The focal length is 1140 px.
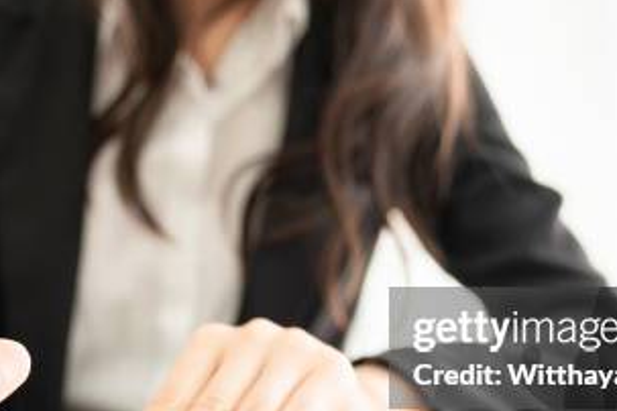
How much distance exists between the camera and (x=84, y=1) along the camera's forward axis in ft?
3.36

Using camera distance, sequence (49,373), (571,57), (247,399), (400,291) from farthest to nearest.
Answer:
(571,57) > (49,373) > (400,291) > (247,399)

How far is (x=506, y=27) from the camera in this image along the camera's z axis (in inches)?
100

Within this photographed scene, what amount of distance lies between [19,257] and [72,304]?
0.19 ft

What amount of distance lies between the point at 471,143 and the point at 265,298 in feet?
0.78

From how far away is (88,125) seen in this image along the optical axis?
0.96m

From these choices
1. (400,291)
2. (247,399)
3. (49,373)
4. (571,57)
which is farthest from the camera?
(571,57)

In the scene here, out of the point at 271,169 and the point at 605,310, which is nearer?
the point at 605,310

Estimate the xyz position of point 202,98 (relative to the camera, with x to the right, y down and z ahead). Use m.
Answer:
(-0.10, -0.10, 1.03)

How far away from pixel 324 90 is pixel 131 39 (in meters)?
0.18

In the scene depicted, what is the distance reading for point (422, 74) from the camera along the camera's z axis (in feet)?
3.41

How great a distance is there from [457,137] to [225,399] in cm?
53

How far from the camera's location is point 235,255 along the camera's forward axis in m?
1.01

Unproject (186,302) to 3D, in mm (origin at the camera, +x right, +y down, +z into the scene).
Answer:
(-108, 85, 997)

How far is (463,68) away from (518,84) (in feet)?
4.96

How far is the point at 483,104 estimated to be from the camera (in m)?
1.06

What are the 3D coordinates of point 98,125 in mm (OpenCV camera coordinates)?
(-185, -71, 997)

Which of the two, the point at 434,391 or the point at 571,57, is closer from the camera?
the point at 434,391

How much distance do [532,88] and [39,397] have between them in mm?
1837

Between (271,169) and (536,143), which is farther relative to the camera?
(536,143)

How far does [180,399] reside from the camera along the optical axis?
1.85 ft

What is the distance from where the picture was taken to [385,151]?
1014mm

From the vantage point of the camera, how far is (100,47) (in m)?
1.03
